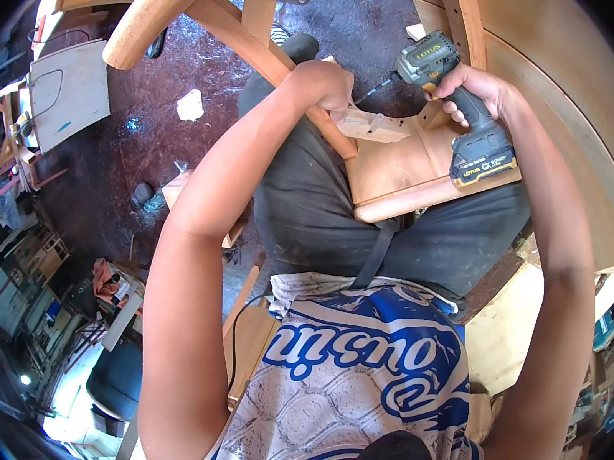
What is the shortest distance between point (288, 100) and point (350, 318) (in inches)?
9.90

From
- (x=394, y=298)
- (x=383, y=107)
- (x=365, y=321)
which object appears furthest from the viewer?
(x=383, y=107)

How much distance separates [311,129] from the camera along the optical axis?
1.096 ft

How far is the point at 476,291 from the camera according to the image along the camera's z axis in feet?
3.688

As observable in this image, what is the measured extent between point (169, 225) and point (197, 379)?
152 millimetres

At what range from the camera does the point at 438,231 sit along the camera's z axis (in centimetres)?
36.8

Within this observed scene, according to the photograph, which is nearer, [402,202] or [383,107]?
[402,202]

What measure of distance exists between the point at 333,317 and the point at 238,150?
203 millimetres

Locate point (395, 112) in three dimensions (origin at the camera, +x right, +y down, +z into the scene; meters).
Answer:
(0.300, -0.403, 0.692)

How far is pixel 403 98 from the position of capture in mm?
653

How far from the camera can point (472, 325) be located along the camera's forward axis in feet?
4.234

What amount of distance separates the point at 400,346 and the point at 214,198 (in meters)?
0.244

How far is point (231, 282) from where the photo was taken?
1.593 meters

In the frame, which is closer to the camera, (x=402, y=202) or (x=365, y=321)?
(x=365, y=321)

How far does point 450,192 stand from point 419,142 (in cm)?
11.6

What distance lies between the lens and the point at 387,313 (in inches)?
10.12

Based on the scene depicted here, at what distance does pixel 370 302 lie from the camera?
280mm

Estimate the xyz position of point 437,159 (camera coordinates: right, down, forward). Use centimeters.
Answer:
(23.3, -12.9, 36.3)

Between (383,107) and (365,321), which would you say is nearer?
(365,321)

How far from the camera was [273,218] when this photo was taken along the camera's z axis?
37.6 cm

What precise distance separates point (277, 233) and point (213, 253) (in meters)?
0.171

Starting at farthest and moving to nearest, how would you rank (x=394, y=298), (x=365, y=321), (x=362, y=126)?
(x=362, y=126) > (x=394, y=298) > (x=365, y=321)

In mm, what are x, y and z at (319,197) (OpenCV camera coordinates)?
(19, -50, 361)
